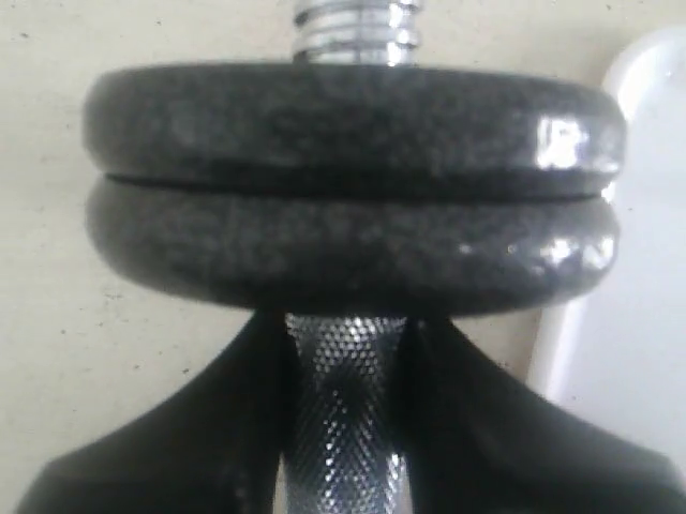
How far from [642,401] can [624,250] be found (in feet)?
0.18

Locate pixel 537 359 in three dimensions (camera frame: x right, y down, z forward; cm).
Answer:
(6.9, 4.5, 18.8)

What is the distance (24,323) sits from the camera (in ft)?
0.52

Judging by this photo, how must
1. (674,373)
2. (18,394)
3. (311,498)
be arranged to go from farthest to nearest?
(674,373), (18,394), (311,498)

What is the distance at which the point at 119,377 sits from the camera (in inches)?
6.33

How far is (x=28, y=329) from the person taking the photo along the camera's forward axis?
157mm

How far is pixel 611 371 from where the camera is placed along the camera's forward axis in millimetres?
188

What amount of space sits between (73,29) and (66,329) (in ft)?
0.30

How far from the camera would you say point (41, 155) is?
0.16 m

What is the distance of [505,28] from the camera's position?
0.641ft

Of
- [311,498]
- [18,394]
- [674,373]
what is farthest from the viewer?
[674,373]

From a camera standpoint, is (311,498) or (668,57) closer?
(311,498)

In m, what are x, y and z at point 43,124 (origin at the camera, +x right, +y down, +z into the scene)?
(-0.090, -0.033, 0.162)

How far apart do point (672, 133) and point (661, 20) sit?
0.153 feet

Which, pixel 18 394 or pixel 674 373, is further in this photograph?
pixel 674 373

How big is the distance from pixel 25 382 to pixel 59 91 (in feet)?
0.29

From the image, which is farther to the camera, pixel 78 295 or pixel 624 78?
pixel 624 78

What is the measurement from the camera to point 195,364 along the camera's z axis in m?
0.17

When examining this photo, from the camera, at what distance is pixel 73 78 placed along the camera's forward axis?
6.48 inches

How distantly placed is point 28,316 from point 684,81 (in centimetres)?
23.9

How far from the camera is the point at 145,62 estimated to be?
0.17m

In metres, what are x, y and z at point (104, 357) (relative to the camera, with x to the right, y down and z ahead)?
(-0.071, 0.037, 0.161)

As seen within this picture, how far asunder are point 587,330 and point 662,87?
0.315ft
